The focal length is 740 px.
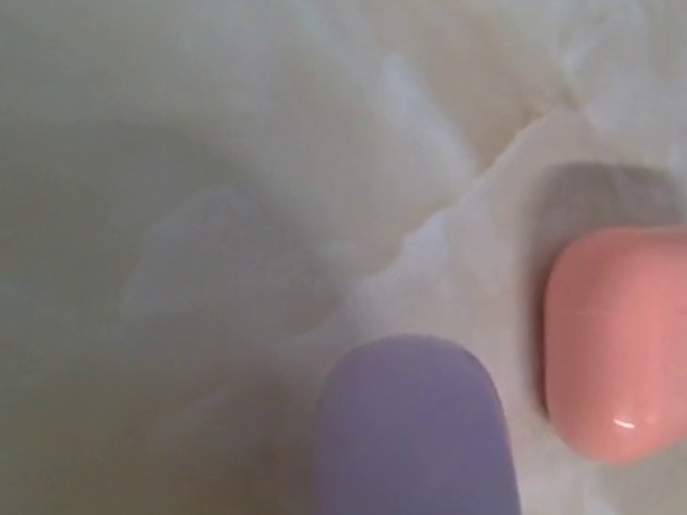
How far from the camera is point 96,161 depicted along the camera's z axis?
0.087 metres

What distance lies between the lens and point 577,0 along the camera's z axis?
0.465 ft

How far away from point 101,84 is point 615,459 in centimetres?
10.4

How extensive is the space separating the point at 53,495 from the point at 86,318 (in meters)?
0.020

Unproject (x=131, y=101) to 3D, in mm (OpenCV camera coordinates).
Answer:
(-24, -18, 89)

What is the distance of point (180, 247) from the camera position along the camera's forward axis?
9.3cm

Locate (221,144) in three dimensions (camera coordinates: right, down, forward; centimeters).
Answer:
(-1.5, -1.4, 9.6)

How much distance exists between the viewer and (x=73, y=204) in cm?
8.5

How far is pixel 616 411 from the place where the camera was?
123 mm

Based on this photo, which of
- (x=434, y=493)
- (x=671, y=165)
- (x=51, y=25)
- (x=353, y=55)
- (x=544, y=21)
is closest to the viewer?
(x=434, y=493)

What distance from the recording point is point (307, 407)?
0.341 feet

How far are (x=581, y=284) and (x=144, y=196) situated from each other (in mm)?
74

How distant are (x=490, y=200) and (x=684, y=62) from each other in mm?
77

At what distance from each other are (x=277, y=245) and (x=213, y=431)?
0.026 meters

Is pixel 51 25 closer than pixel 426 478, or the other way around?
pixel 426 478

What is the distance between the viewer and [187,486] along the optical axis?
0.305ft

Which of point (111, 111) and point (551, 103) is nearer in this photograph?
point (111, 111)

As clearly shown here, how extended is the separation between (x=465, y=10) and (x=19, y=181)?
0.247 feet

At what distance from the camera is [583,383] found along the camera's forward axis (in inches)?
4.88

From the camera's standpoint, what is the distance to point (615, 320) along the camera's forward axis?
122 mm

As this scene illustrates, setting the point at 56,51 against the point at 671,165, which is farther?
the point at 671,165

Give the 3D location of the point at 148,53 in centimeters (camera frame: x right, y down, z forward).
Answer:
(-2.2, -2.4, 9.0)

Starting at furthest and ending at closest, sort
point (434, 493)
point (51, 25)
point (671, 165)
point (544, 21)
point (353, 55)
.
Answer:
point (671, 165) > point (544, 21) > point (353, 55) > point (51, 25) > point (434, 493)
